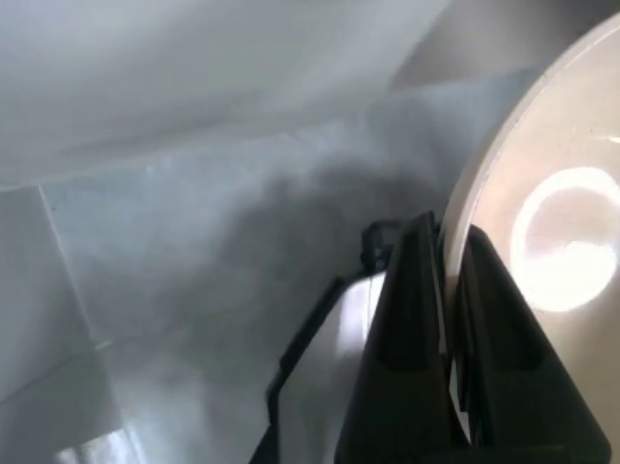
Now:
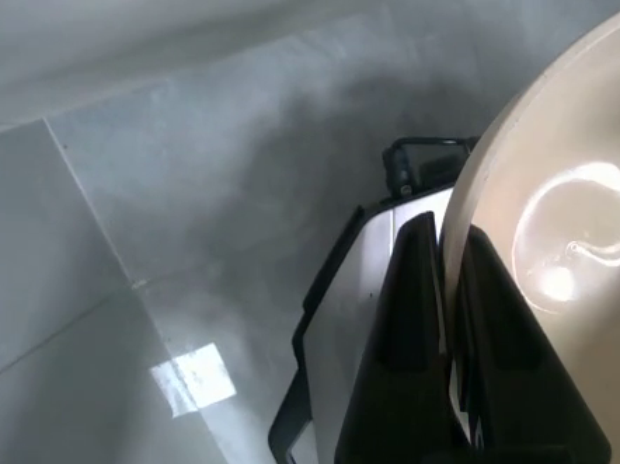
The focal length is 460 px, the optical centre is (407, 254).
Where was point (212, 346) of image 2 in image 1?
[170, 413]
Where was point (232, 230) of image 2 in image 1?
[205, 296]
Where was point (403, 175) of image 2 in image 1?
[377, 252]
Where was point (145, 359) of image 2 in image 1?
[99, 425]
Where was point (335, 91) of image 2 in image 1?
[315, 178]
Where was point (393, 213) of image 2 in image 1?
[370, 282]
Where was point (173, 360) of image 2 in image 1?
[126, 428]
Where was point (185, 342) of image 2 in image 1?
[142, 409]
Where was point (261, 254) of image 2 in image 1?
[231, 320]
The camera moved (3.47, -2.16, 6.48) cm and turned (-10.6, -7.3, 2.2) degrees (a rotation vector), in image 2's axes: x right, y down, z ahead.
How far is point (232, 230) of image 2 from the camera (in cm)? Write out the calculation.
In image 1: (205, 296)
Lens distortion: small
Without the rotation = (205, 296) rotated by (10.6, 7.3, -2.2) degrees = (272, 217)
Parallax in x = 272 - 232 = 40 px
Pixels from centre = 272 - 407 = -135 px
Depth = (focal length * move right - pixels from centre * move ahead) / parallax = (460 * 3.47 - (-135) * 6.48) / 40 = (1596.2 - (-874.8)) / 40 = 2471 / 40 = 61.8 cm
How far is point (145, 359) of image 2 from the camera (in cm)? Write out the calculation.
In image 1: (99, 425)
Lens distortion: small
Without the rotation = (99, 425) rotated by (10.6, 7.3, -2.2) degrees = (194, 334)
Parallax in x = 194 - 145 = 49 px
Pixels from centre = 194 - 407 = -213 px
Depth = (focal length * move right - pixels from centre * move ahead) / parallax = (460 * 3.47 - (-213) * 6.48) / 49 = (1596.2 - (-1380.24)) / 49 = 2976.44 / 49 = 60.7 cm
